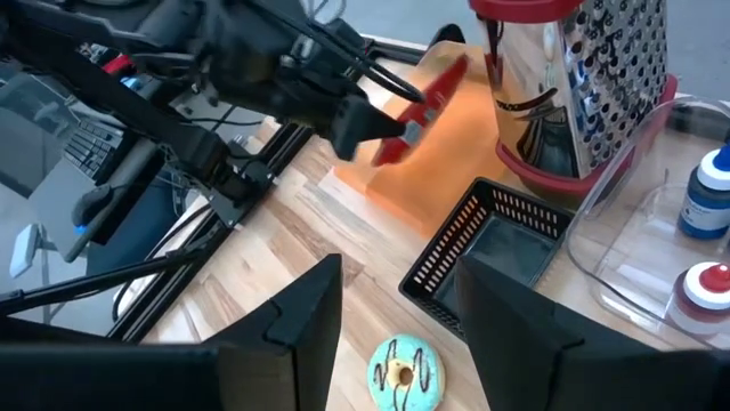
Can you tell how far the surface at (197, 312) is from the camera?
That's 63.0 centimetres.
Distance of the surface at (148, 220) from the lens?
Depth: 154.6 centimetres.
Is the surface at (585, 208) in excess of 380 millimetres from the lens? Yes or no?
No
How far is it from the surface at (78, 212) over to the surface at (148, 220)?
It's about 71.3 centimetres.
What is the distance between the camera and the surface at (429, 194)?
It's roughly 50.1 centimetres from the lens.
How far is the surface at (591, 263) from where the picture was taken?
36.4 centimetres or so.
